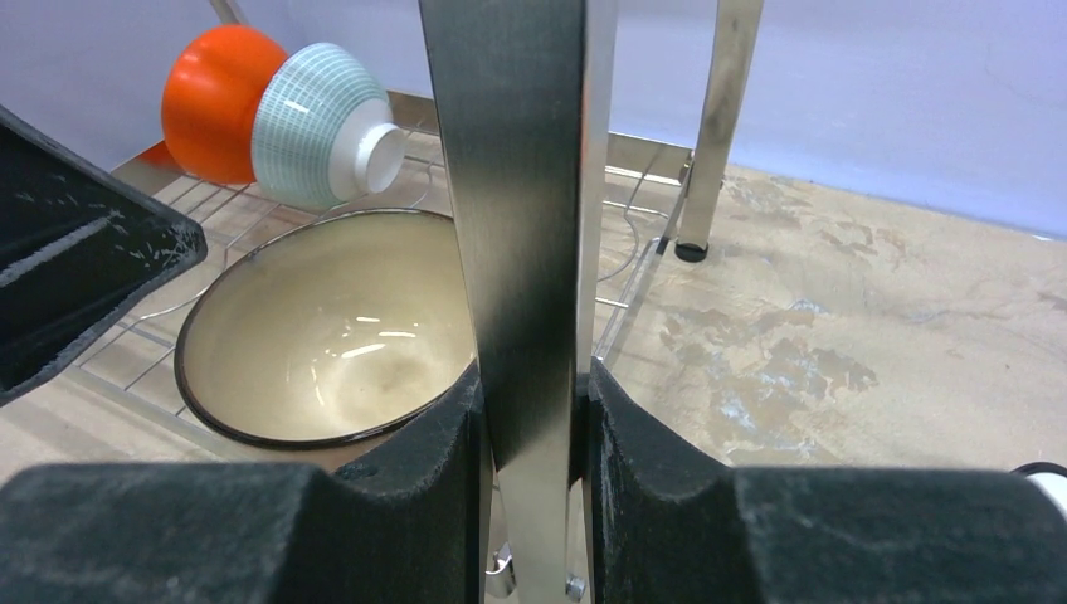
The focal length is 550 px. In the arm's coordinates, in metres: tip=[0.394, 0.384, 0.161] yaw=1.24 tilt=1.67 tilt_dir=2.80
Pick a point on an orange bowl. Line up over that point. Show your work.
Orange bowl: at (224, 69)
Where the gripper would land: (561, 564)
Offset right in the picture ≈ -0.199 m
Offset up in the picture ≈ 0.250 m
Picture right, in the arm's axes = (cos(yaw), sin(yaw)) = (cos(1.24), sin(1.24)) = (0.325, 0.946)
Picture up, in the arm's axes = (-sin(yaw), cos(yaw)) = (-0.946, 0.325)
Move = offset right × picture right + offset up × picture up = -0.199 × (0.325, 0.946) + 0.250 × (-0.946, 0.325) = (-0.301, -0.107) m
Goal = tip + move = (0.394, 0.384) + (-0.301, -0.107) = (0.093, 0.277) m
Length of the move = √((-0.301)² + (-0.107)²) = 0.319 m
Lined up before the move (within 0.02 m)? 0.319 ≥ 0.02, so no
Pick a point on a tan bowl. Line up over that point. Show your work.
Tan bowl: at (327, 336)
Where the gripper would land: (561, 564)
Offset right in the picture ≈ -0.102 m
Offset up in the picture ≈ 0.073 m
Picture right, in the arm's axes = (cos(yaw), sin(yaw)) = (cos(1.24), sin(1.24)) = (0.325, 0.946)
Picture up, in the arm's axes = (-sin(yaw), cos(yaw)) = (-0.946, 0.325)
Move = offset right × picture right + offset up × picture up = -0.102 × (0.325, 0.946) + 0.073 × (-0.946, 0.325) = (-0.102, -0.073) m
Goal = tip + move = (0.394, 0.384) + (-0.102, -0.073) = (0.292, 0.311) m
Length of the move = √((-0.102)² + (-0.073)²) = 0.125 m
Lined up before the move (within 0.02 m)? 0.125 ≥ 0.02, so no
